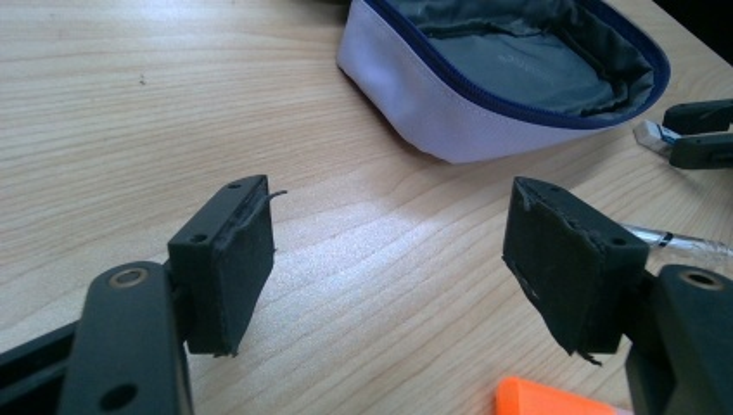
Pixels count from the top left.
The depth of point x=464, y=78 is 5.9 in.
Point x=225, y=142 appears at a camera distance of 6.1 in.
The depth at point x=692, y=196 is 10.1 in.
Point x=536, y=19 appears at a camera distance of 11.7 in.
Of point x=173, y=189 and point x=395, y=196, the lower depth value goes to point x=173, y=189.
Along the camera's viewing axis, point x=185, y=161 is 5.7 in out.
The distance from point x=536, y=19 to point x=173, y=189 is 11.7 in.
The straight-line distance between point x=225, y=142 and point x=185, y=161 is 0.7 in.
